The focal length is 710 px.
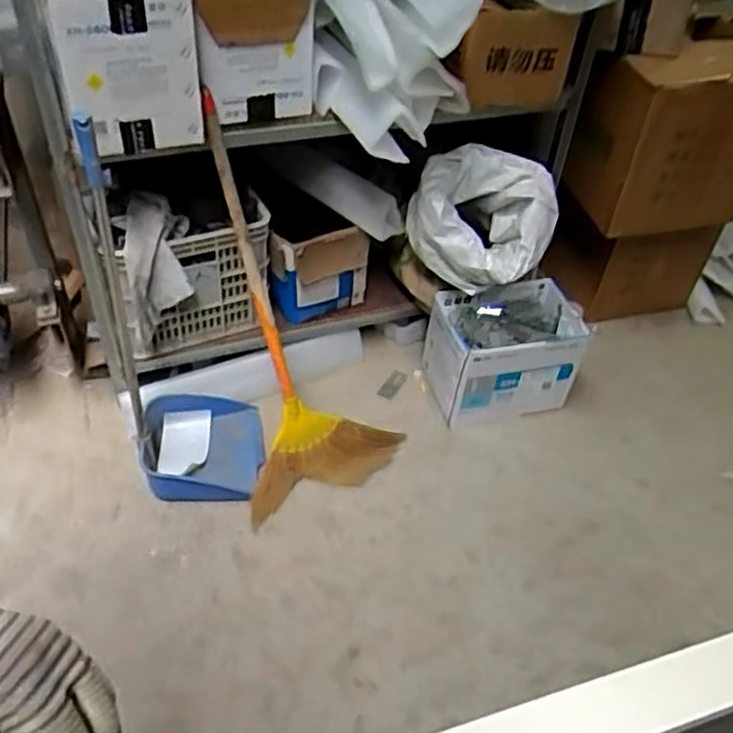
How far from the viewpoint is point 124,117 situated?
115.2 cm

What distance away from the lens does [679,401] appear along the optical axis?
1946 millimetres

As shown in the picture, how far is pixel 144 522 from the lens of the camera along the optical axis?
4.853 ft

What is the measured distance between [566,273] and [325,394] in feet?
2.745

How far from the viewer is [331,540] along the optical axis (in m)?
1.512

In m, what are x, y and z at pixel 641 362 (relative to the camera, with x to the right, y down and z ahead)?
(0.791, -0.012, 2.042)

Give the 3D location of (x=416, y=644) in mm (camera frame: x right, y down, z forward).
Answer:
(91, 505, 1298)

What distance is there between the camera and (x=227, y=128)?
133.1 cm

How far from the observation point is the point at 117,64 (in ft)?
3.660

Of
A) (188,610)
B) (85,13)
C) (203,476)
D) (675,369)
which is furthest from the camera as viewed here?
(675,369)

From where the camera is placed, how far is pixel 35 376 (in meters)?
1.773

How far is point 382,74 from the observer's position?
1.243m

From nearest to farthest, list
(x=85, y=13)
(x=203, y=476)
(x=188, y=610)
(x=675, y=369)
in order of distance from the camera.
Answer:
(x=85, y=13) → (x=188, y=610) → (x=203, y=476) → (x=675, y=369)

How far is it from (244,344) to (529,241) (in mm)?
707

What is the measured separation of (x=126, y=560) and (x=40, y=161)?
1004mm

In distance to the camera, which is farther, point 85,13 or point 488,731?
point 85,13

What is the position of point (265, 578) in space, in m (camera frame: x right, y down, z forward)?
(-0.206, 0.433, 1.461)

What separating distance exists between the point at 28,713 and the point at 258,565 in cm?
122.1

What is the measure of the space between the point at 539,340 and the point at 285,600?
81.0cm

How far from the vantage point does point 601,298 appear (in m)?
2.137

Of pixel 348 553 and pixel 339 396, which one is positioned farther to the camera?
pixel 339 396

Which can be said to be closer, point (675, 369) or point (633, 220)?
point (633, 220)

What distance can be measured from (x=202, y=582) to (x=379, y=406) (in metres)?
0.622
